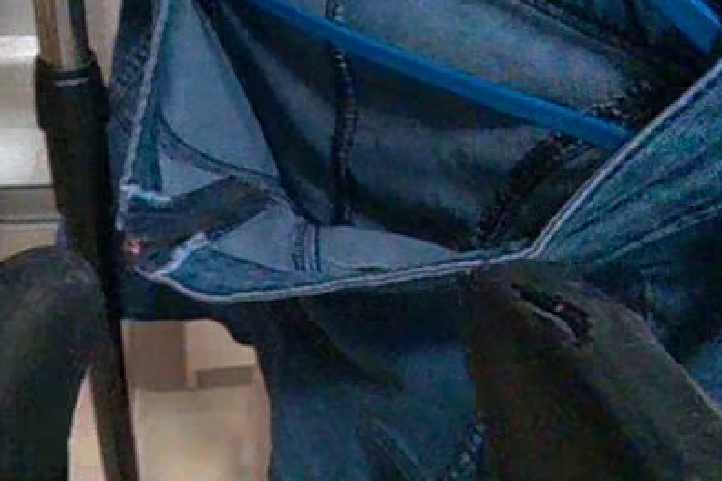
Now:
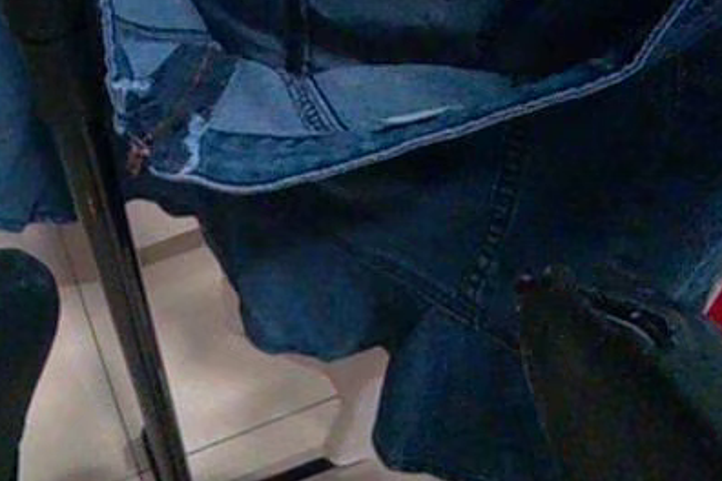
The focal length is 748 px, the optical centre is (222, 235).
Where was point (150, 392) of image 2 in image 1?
out of view
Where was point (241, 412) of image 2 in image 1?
out of view
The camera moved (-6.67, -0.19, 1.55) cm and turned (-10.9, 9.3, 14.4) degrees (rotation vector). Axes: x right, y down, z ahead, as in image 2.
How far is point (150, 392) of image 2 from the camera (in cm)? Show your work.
Same point in image 1: out of view, so can't triangulate
Depth ≈ 50.5 cm
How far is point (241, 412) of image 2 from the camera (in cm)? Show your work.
Same point in image 1: out of view, so can't triangulate
Depth ≈ 94.4 cm
